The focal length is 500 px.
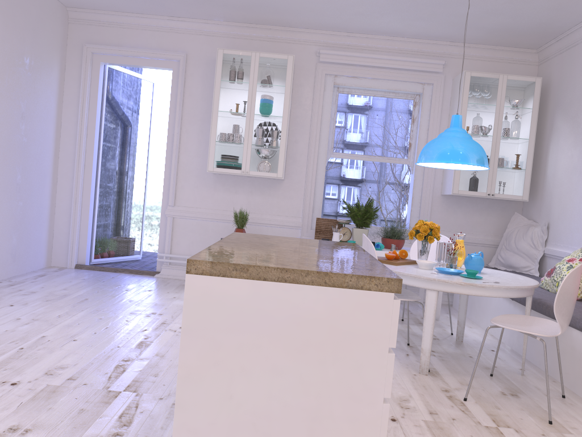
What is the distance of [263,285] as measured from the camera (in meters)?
1.52

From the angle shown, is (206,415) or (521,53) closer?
(206,415)

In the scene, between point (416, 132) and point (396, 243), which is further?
point (416, 132)

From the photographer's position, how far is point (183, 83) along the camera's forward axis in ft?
18.7

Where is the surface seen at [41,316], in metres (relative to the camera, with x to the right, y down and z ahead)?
(-1.86, 0.73, 3.75)

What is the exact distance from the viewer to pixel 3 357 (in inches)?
113

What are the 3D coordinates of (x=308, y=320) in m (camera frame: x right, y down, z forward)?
(0.05, 0.31, 1.53)

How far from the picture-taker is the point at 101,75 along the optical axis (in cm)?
584

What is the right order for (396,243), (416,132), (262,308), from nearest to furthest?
1. (262,308)
2. (396,243)
3. (416,132)

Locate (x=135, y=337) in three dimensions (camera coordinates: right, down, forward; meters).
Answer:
(-1.06, 0.81, 3.45)

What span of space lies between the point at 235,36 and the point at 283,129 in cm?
128

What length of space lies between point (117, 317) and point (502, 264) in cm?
394

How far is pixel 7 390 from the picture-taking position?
244 centimetres

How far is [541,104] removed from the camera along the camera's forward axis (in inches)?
218

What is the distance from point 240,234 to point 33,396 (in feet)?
4.09

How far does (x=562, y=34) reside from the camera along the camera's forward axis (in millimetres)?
5055

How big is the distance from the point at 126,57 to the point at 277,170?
2.23 m

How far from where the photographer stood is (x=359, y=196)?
910cm

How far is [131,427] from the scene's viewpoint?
2188 mm

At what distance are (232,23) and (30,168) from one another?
265 centimetres

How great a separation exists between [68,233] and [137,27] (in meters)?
2.48

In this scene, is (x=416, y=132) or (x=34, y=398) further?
(x=416, y=132)

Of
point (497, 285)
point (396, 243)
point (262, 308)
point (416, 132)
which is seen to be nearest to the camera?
point (262, 308)
